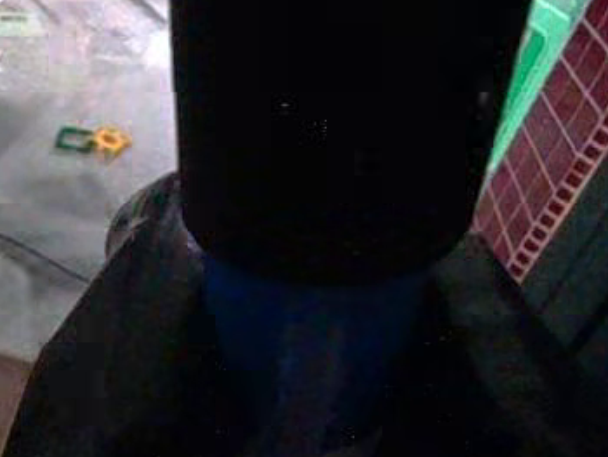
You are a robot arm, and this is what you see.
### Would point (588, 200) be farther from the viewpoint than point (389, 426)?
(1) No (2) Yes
2

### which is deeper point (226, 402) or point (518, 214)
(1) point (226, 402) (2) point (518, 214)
2

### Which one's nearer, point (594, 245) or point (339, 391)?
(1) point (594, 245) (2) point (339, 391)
2

